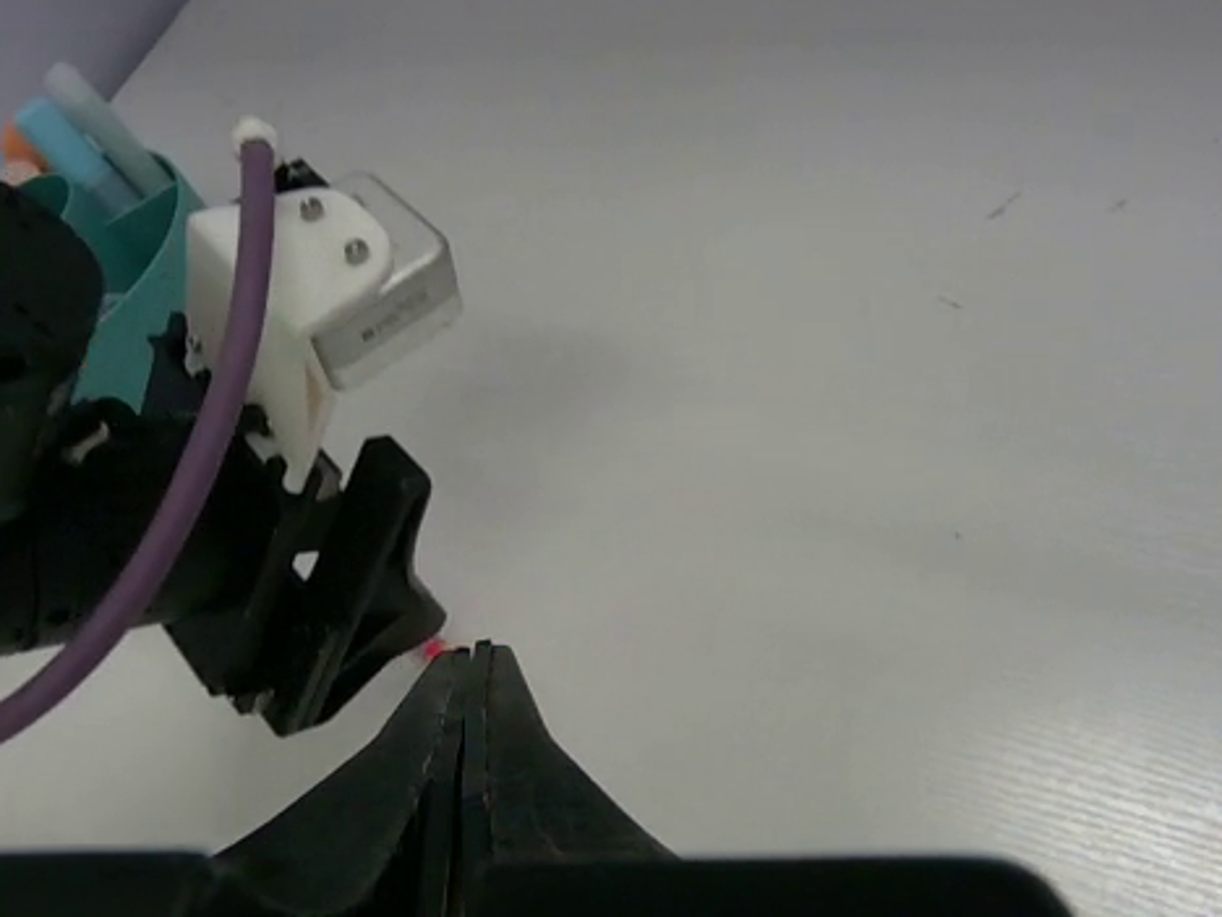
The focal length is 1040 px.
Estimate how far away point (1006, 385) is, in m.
0.387
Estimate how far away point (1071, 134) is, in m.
0.435
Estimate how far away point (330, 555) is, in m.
0.291
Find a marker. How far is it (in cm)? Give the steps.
Position in the image: (40, 118)
Opposite edges: (24, 105), (122, 211)
Size in the image = sqrt((122 - 24)^2 + (211 - 105)^2) = 144 px
Real size ≈ 6.6 cm
Distance from the camera = focal length * real size / size in the image = 1040 * 6.6 / 144 = 47.7 cm
